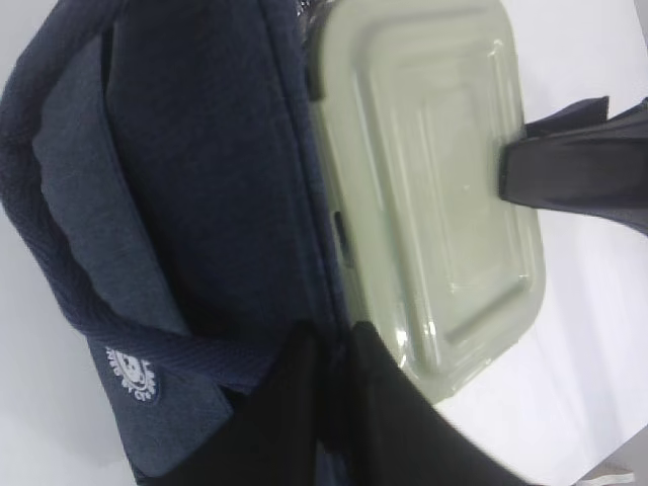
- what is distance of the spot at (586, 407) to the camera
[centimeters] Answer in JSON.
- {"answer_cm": 41.3}
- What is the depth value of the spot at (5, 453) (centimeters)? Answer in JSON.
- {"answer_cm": 19.2}
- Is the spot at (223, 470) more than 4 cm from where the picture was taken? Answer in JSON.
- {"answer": true}
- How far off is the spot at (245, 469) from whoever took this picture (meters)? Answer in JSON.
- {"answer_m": 0.064}
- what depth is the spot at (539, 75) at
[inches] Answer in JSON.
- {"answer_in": 15.7}
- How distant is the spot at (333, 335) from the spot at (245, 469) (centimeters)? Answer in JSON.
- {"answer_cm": 4.7}
